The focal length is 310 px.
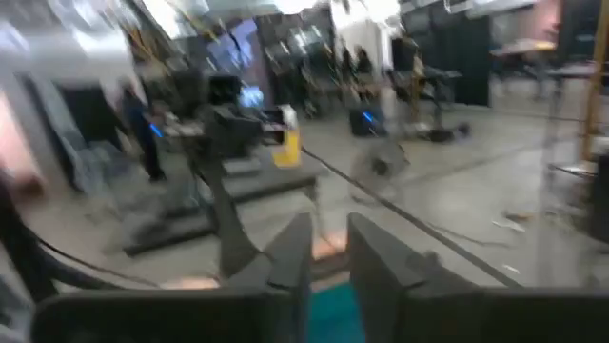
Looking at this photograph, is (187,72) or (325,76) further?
(325,76)

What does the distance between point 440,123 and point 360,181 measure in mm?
3010

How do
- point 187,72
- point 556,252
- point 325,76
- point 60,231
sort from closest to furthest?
1. point 187,72
2. point 556,252
3. point 60,231
4. point 325,76

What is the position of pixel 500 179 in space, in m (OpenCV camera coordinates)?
(2.032, 0.059, 3.146)

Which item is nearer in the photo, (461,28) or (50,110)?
(50,110)

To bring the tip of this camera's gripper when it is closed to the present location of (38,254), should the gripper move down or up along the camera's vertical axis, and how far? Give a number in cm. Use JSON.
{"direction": "down", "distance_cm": 13.0}

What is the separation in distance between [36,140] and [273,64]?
12.664 ft

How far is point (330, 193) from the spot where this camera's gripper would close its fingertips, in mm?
3503

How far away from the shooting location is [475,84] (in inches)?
207.53

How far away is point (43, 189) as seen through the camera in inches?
187.50

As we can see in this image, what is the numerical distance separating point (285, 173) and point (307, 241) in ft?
3.550

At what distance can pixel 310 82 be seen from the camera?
20.036 feet

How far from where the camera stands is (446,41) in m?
5.281

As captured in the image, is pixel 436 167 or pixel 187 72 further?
pixel 436 167

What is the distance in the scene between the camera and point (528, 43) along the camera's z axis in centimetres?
480.4

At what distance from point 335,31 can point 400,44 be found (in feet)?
4.042

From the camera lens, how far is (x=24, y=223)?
0.552 m

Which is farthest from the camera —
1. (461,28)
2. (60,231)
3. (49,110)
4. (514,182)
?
(461,28)

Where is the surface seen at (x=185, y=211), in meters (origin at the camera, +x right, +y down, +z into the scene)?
(-0.427, 0.138, 1.118)

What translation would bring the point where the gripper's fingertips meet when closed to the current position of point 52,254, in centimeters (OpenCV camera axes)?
(-49.0, 13.7, 47.7)

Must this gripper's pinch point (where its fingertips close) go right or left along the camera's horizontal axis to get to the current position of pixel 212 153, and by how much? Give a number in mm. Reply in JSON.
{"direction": "left", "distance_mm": 132}

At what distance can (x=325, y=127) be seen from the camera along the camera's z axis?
22.485 feet

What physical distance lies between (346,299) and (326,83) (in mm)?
5811

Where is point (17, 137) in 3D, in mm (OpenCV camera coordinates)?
(-4215, -536, 4518)

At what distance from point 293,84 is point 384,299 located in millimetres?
6152

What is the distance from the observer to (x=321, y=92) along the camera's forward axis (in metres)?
6.153

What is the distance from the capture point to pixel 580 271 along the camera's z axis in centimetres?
180.5
